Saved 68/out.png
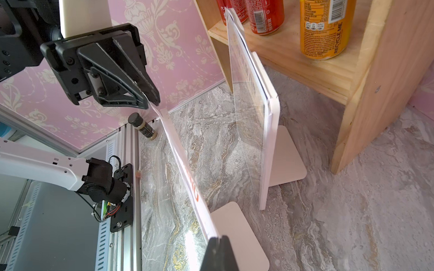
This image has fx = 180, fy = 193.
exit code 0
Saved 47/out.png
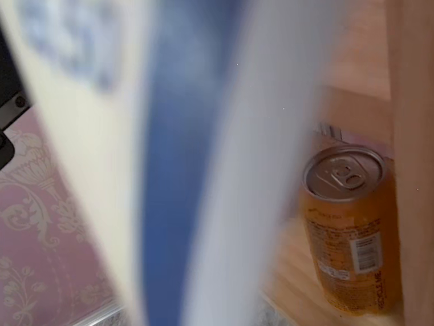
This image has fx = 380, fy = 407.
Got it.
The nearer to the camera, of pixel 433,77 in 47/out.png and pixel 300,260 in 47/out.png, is pixel 433,77 in 47/out.png.
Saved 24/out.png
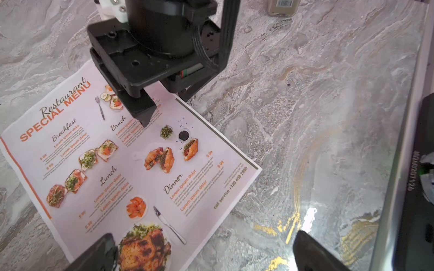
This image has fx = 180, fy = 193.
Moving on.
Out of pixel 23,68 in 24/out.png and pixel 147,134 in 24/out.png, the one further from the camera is pixel 23,68 in 24/out.png.
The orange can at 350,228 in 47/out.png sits 9.0 inches from the camera.
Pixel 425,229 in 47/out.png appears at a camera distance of 4.7 inches.
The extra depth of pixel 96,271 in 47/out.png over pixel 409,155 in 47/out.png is 24.3 inches.
